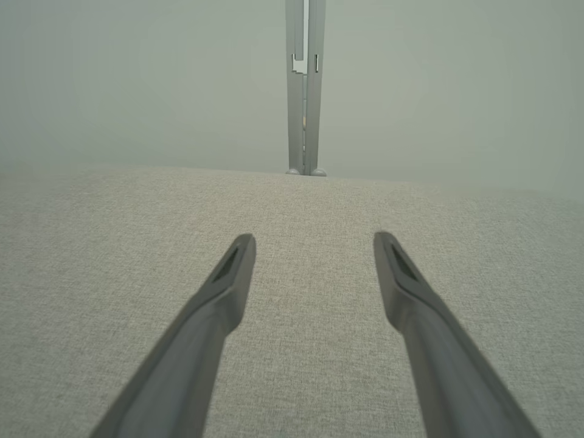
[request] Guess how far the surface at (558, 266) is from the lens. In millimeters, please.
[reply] 277 mm
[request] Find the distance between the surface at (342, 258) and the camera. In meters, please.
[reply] 0.280 m
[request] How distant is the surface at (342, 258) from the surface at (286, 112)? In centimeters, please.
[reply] 51.3 cm
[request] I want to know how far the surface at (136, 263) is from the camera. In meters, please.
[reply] 0.276 m
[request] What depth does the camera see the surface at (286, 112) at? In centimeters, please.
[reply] 70.3 cm
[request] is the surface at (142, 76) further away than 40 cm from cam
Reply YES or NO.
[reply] YES
